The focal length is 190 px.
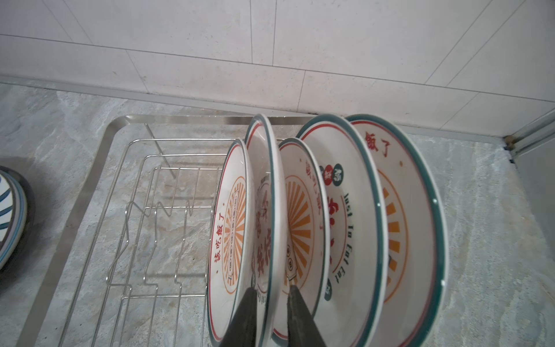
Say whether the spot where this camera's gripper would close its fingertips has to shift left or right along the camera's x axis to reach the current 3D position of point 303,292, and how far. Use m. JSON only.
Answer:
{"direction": "right", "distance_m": 0.029}

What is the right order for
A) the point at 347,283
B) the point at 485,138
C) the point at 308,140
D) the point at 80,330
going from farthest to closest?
1. the point at 485,138
2. the point at 80,330
3. the point at 308,140
4. the point at 347,283

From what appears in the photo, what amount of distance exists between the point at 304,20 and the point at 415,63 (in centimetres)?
19.5

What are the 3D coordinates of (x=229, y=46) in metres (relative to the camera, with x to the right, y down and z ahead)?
(-0.066, -0.225, 0.334)

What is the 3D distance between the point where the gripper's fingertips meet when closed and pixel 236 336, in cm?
3.3

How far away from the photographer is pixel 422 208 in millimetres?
112

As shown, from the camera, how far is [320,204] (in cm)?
13.1

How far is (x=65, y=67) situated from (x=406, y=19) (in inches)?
24.79

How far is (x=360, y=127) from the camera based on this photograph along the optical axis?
164 millimetres

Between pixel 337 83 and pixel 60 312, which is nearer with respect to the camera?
pixel 60 312

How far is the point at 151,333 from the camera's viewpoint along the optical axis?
245mm

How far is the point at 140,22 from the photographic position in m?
0.319

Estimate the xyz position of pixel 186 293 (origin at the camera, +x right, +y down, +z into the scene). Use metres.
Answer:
(-0.109, 0.135, 0.264)

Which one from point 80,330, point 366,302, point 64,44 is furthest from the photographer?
point 64,44

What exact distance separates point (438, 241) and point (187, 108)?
0.430 meters

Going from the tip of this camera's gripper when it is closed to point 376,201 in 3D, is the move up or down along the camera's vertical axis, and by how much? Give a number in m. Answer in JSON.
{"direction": "up", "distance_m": 0.043}

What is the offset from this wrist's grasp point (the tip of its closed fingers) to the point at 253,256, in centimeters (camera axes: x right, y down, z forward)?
(-0.8, -0.6, 3.9)

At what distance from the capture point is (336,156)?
0.167m

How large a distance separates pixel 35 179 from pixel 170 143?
220mm

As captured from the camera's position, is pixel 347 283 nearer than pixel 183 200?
Yes

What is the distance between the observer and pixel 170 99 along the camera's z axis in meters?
0.409

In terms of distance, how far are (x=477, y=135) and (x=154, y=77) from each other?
0.679 meters

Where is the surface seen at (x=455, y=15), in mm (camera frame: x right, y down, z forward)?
(253, -216, 263)

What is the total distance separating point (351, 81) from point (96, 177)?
1.347 feet

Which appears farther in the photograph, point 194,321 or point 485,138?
point 485,138

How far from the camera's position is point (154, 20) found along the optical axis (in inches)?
12.38

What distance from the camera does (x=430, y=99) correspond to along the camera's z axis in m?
0.368
